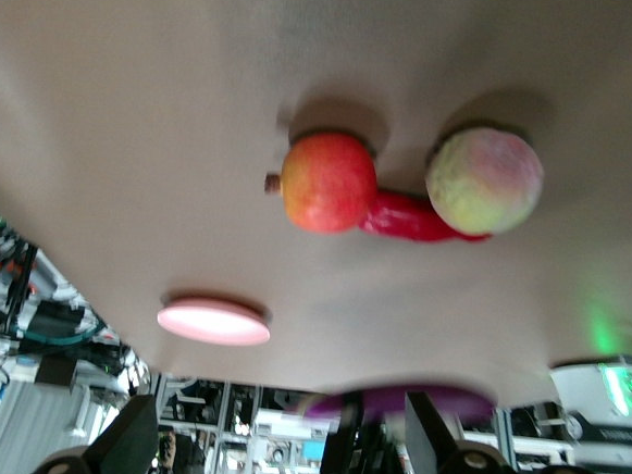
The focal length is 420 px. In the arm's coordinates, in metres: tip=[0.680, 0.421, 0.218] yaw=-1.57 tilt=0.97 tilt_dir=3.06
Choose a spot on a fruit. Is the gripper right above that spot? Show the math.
Fruit: pixel (326, 179)
Spot straight below the gripper: (328, 41)
Error right in the picture: about 0.006 m
Error up in the picture: about -0.072 m
Picture right, in the arm's axes = (cos(yaw), sin(yaw)) = (cos(-1.57), sin(-1.57)) = (0.001, -1.000)
Picture up, in the arm's axes = (-sin(yaw), cos(yaw)) = (1.000, 0.001)
Move = error right * picture right + error up * picture up = 0.006 * (0.001, -1.000) + (-0.072) * (1.000, 0.001) = (-0.072, -0.006) m
Goal = tip + move = (0.680, 0.421) + (-0.072, -0.006) = (0.608, 0.415) m
Distance to move = sqrt((-0.072)^2 + (-0.006)^2) = 0.072 m
Lined up (within 0.02 m)? 0.072 >= 0.02, so no
